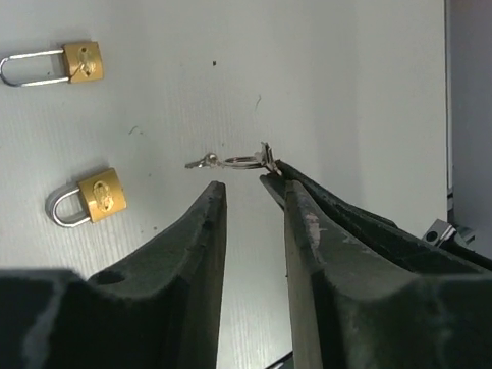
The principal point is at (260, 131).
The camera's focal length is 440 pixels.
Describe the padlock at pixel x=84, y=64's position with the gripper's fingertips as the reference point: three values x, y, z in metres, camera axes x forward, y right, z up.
(0.188, -0.134, 0.070)

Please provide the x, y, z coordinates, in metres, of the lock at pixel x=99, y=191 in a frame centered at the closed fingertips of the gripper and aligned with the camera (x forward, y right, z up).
(0.207, -0.129, -0.029)

